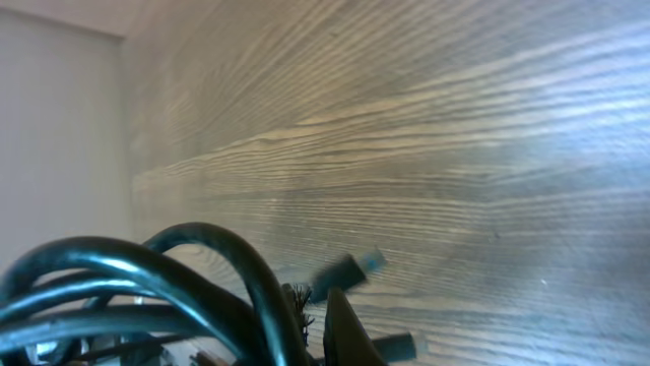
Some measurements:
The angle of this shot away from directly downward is 47°.
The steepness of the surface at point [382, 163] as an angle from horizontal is 0°.
